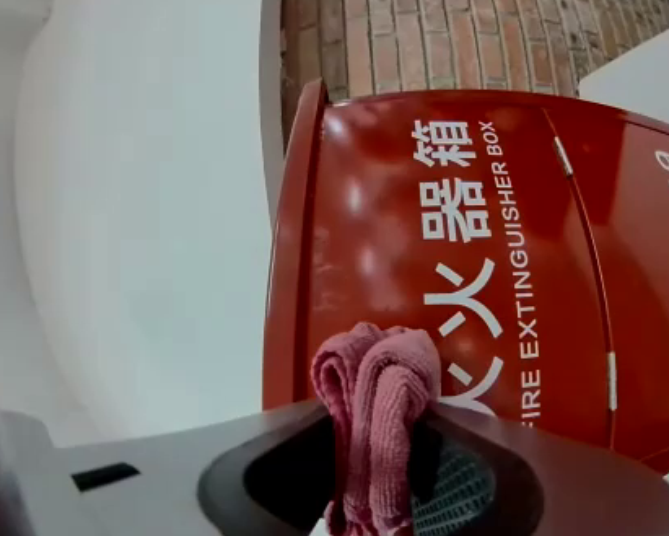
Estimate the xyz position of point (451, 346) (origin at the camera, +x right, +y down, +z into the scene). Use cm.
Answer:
(6.3, 4.3, 12.0)

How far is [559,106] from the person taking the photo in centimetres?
14.2

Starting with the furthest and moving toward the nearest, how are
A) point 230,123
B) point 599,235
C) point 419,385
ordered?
point 230,123
point 599,235
point 419,385

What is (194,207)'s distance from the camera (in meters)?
0.48

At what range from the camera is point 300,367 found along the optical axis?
13.7cm

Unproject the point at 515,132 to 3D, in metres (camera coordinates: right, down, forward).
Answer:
(0.136, -0.109, 0.146)

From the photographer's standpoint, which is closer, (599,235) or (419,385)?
(419,385)

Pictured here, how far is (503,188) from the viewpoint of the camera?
0.14 meters

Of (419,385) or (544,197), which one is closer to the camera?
(419,385)

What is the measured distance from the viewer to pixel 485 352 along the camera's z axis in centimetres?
11.4

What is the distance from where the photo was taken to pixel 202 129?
1.435 ft

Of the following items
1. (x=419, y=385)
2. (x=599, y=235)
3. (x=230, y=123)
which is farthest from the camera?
(x=230, y=123)

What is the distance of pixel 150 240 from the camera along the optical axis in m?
0.54

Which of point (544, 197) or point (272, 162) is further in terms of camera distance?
point (272, 162)

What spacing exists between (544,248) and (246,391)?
0.67 meters

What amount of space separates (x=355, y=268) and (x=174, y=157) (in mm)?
532

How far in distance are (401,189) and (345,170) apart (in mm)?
43

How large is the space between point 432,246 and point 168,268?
0.61 meters

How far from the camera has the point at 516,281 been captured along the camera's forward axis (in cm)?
11.9

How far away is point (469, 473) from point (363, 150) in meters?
0.19

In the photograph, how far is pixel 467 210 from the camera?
138mm

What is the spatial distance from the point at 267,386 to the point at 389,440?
0.08m

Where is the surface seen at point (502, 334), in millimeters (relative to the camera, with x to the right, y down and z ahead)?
(92, 37, 114)
